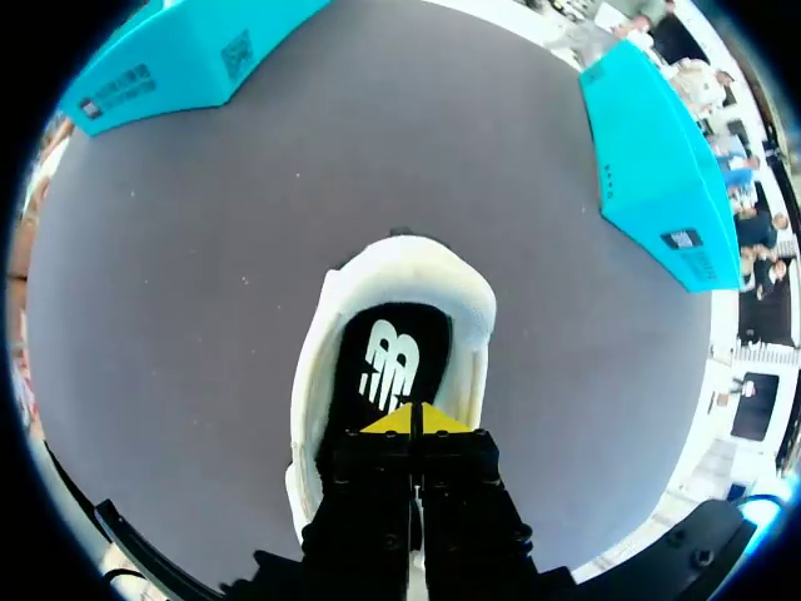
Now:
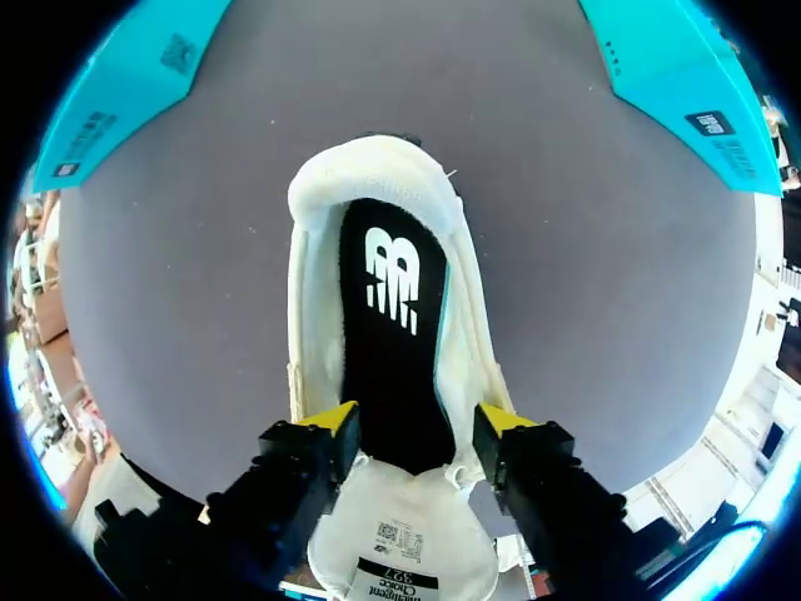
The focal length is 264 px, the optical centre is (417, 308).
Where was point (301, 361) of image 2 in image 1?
[305, 442]
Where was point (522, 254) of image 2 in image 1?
[500, 361]
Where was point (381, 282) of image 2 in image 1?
[376, 372]
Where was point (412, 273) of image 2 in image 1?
[409, 369]
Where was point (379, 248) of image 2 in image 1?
[383, 341]
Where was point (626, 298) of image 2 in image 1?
[585, 401]
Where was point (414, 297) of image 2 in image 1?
[407, 392]
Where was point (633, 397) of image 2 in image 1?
[585, 488]
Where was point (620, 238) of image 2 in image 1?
[586, 348]
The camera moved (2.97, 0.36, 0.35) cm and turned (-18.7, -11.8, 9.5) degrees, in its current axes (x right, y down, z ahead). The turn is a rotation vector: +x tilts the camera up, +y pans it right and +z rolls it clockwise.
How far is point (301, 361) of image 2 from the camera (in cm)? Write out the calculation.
Match in image 1: (305, 442)
Lens distortion: too large to triangulate
Depth ~ 9.9 cm
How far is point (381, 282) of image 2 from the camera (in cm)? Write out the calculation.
Match in image 1: (376, 372)
Lens distortion: small
Without the rotation = (376, 372) rotated by (18.7, 11.8, -9.5) degrees = (435, 286)
Shift in x = 435 - 381 = 54 px
Pixels from centre = 435 - 417 = 18 px
Depth = (focal length * move right - pixels from centre * move ahead) / shift = (264 * 2.97 - 18 * 0.35) / 54 = (784.08 - 6.3) / 54 = 777.78 / 54 = 14.4 cm
